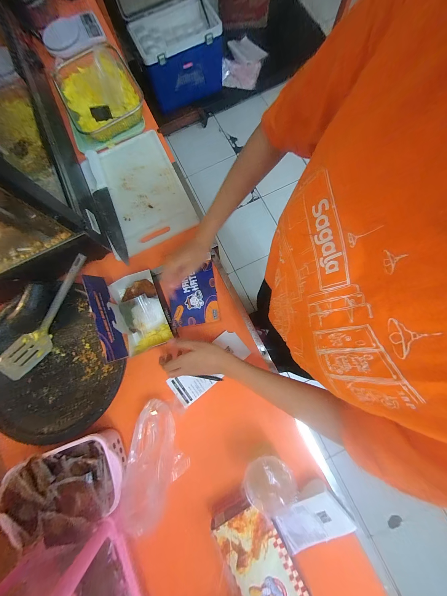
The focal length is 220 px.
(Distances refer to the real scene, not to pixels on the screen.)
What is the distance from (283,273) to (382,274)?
12.2 cm

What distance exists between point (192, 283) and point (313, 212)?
37.8 centimetres

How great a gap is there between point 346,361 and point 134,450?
0.480m

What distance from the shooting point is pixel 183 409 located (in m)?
0.524

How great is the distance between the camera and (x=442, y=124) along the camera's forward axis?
14.2cm

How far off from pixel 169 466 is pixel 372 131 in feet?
2.077

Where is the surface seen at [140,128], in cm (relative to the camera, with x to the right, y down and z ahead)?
(-26.2, -53.6, 65.0)

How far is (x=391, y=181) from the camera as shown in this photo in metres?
0.172

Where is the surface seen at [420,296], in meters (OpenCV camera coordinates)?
(0.143, -0.002, 0.161)

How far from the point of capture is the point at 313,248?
0.765ft

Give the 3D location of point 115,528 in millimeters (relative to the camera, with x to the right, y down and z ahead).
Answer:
(-211, 442, 432)

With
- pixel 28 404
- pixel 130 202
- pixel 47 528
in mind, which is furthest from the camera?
pixel 130 202

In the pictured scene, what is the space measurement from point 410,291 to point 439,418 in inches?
3.53

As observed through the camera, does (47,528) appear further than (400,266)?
Yes

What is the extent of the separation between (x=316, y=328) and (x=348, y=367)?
1.80 inches

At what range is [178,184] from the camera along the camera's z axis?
609 mm

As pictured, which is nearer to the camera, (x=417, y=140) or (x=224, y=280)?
(x=417, y=140)

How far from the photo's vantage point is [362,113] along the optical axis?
176mm

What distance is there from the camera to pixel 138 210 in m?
0.596

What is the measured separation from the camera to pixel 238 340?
535 mm

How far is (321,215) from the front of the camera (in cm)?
22.2

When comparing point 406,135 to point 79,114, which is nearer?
point 406,135

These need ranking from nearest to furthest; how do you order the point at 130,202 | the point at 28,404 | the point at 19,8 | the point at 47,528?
the point at 47,528 → the point at 28,404 → the point at 130,202 → the point at 19,8
